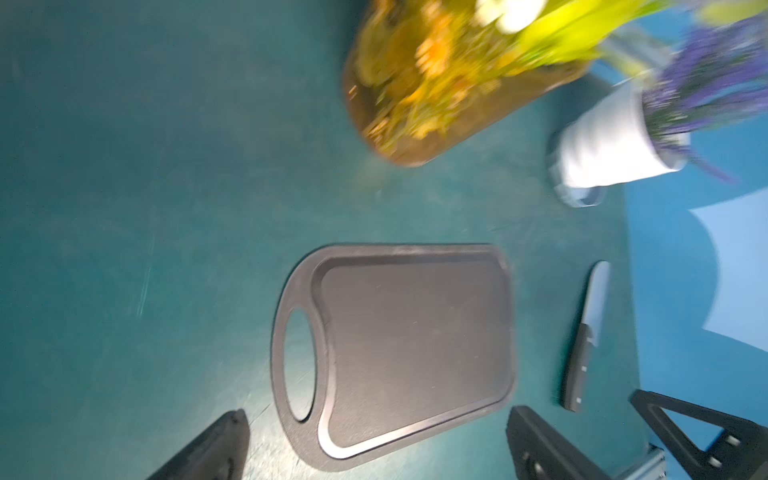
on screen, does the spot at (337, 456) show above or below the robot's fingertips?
Below.

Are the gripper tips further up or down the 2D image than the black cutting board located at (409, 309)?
Down.

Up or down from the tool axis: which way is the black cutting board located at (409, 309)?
Down.

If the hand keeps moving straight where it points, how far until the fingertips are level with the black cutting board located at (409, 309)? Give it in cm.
18.0 cm.

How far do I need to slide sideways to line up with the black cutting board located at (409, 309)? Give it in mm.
33 mm to the right.

